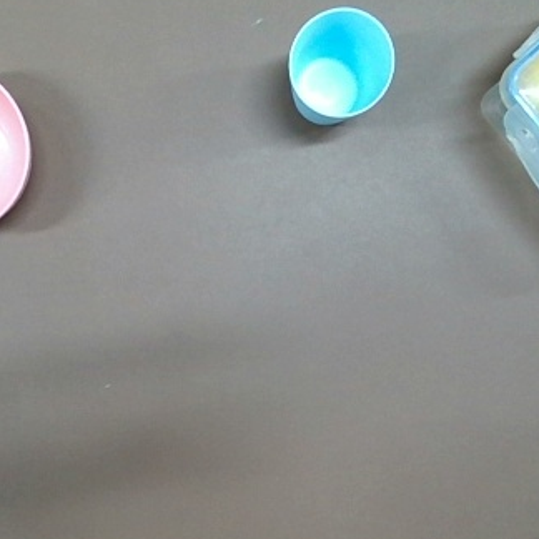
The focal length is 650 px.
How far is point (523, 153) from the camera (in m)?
0.509
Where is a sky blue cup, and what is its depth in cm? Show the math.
Location: (340, 64)
Endpoints: (323, 11), (357, 114)
Apparent size = √((357 − 323)² + (114 − 11)²) = 108 px
Actual size ≈ 8.2 cm
Depth = focal length × actual size / apparent size = 650 × 8.2 / 108 = 49.4 cm
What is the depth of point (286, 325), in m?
0.574
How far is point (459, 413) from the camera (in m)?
0.581
